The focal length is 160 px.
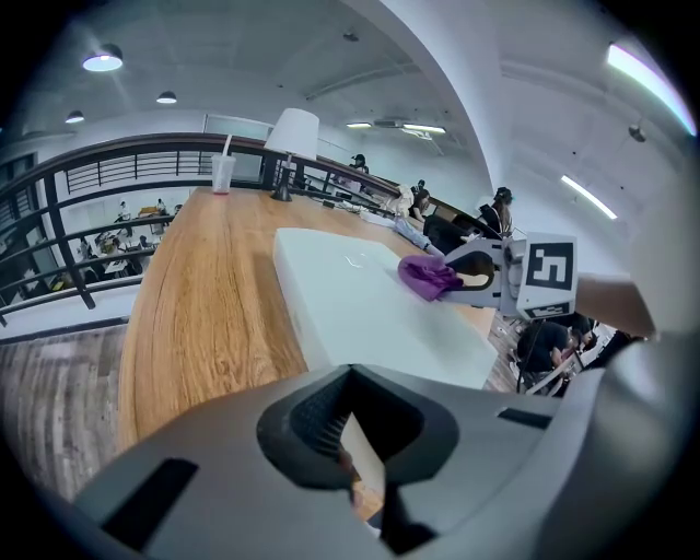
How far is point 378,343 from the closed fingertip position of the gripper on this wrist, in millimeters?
33

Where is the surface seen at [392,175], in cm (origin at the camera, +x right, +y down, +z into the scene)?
(131.6, -331.3, 458.0)

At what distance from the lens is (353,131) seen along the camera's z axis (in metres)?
4.513

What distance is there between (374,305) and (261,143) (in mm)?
927

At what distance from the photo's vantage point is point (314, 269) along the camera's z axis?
184 millimetres

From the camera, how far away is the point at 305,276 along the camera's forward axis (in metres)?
0.168

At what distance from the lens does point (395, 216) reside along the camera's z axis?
148.3 cm

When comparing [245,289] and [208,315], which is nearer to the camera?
[208,315]

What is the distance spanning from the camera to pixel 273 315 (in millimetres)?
196

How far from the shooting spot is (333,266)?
8.02 inches

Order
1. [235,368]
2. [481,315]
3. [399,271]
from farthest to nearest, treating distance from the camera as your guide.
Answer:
[481,315] > [399,271] > [235,368]

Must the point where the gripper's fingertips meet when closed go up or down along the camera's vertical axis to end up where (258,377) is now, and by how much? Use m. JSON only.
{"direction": "down", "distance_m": 0.041}

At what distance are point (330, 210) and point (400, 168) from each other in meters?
5.084

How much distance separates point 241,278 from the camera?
0.718 ft

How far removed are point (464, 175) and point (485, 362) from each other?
5.284m

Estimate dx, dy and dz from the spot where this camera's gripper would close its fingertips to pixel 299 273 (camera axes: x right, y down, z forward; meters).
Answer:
(-0.061, -0.061, 0.058)

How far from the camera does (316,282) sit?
166 millimetres

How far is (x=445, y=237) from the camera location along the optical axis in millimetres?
750

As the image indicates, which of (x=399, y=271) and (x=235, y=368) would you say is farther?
(x=399, y=271)

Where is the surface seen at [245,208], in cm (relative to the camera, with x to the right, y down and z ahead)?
(-32.4, -22.6, 43.8)

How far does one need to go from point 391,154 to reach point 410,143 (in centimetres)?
70.2

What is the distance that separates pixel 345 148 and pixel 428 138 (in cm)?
268.3

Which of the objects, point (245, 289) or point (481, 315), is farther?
point (481, 315)

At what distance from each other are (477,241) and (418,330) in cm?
16.8

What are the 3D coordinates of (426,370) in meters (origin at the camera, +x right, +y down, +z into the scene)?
(0.069, 0.082, 0.132)

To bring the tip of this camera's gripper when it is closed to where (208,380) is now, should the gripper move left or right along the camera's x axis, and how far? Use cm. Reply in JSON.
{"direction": "left", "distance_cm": 13.8}

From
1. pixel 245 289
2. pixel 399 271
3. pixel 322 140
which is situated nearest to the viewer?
pixel 245 289
